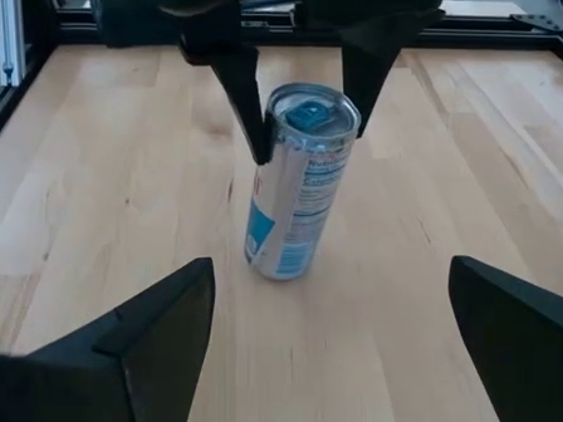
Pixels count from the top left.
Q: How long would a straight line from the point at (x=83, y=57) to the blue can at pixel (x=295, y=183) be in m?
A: 0.430
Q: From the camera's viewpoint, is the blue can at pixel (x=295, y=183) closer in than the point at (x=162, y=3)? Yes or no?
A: no
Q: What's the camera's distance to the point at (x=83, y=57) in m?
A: 0.523
